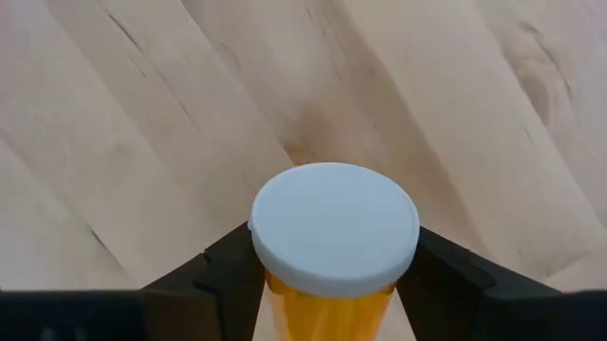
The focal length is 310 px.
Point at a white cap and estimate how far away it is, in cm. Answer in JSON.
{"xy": [334, 223], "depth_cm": 8.1}
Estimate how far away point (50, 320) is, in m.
0.035
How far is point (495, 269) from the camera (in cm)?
6.5
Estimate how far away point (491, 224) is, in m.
0.128
